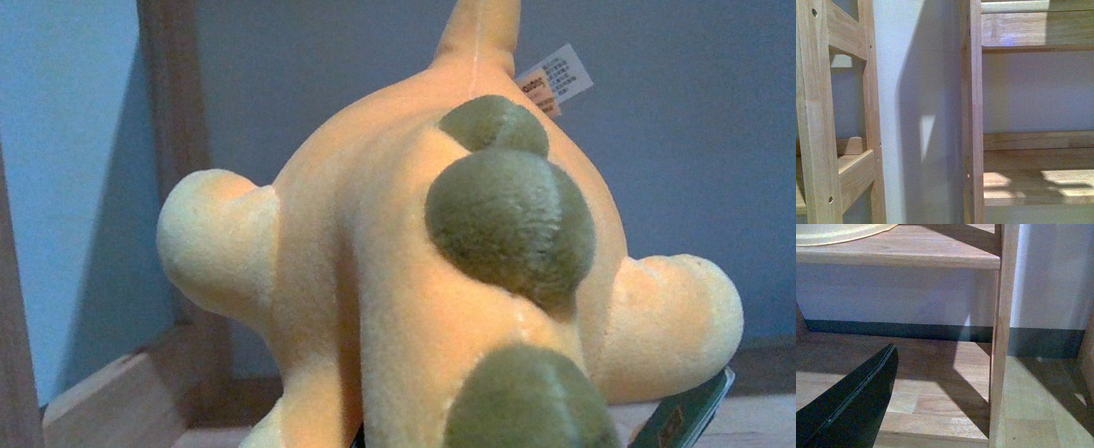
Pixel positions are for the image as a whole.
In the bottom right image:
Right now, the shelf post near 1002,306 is 24 cm from the gripper tips.
